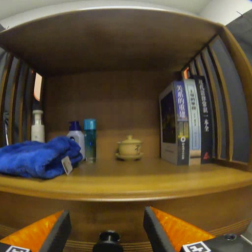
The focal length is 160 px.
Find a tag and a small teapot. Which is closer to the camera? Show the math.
Tag: pixel (67, 165), depth ≈ 33.9 cm
Small teapot: pixel (129, 148), depth ≈ 48.1 cm
Comparison: 33.9 < 48.1
Closer to the camera: tag
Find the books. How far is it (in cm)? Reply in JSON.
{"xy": [188, 122], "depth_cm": 37.1}
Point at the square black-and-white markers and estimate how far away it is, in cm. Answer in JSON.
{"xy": [197, 249], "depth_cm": 6.1}
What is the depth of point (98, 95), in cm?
57.9
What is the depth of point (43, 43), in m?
0.332
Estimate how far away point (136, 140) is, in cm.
49.1
